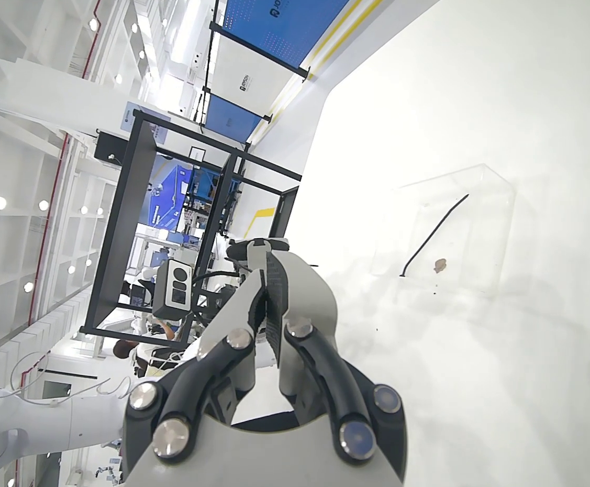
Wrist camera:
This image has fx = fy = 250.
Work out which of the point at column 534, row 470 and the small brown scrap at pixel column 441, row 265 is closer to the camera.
the point at column 534, row 470
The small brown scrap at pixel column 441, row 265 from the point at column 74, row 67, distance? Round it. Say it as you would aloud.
two hundred eleven inches
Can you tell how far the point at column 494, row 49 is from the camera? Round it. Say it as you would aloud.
ten inches
